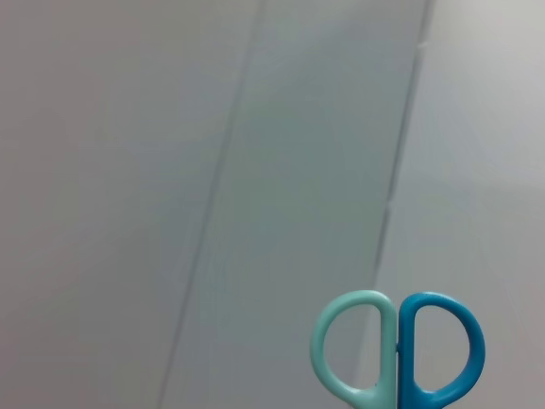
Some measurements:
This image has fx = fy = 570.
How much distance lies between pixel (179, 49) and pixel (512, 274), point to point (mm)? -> I'd say 517 mm.
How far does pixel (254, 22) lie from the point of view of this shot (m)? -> I'd estimate 0.569 m.
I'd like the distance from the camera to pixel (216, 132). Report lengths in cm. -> It's 53.2 cm away.
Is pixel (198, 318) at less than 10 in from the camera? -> No.
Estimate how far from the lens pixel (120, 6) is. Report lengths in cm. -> 42.7 cm.
